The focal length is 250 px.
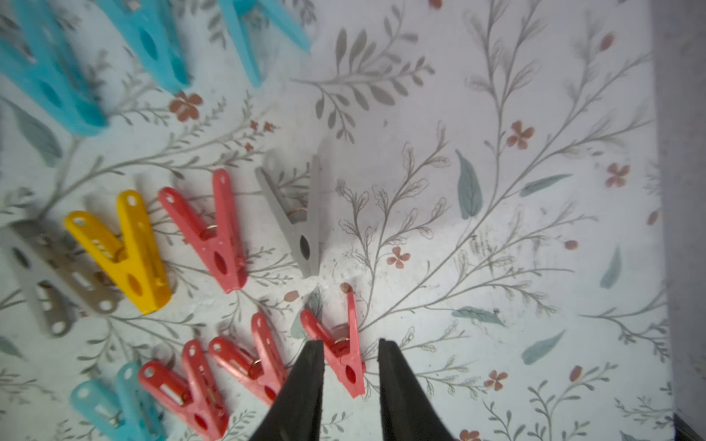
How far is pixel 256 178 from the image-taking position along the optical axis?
0.117 m

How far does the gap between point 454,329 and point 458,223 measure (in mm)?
62

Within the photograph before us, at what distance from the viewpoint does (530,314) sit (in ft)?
0.496

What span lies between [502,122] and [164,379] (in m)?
0.225

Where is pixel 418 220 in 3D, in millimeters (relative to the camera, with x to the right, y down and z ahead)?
(37, 2, 135)

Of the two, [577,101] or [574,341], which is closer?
[577,101]

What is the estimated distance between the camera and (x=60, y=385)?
5.51 inches

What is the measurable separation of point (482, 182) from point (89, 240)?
0.195 metres

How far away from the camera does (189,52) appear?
0.113m

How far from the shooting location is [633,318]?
0.156 m

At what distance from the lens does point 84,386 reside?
137 mm

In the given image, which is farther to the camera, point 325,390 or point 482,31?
point 325,390

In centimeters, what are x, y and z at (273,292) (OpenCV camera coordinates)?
(-4.3, 4.0, 13.8)

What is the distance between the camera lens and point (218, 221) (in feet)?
0.381

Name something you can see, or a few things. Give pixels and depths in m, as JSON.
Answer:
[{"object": "red clothespin", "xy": [344, 359], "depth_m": 0.135}]

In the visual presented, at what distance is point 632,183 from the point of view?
0.456 feet

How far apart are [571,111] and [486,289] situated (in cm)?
10.0
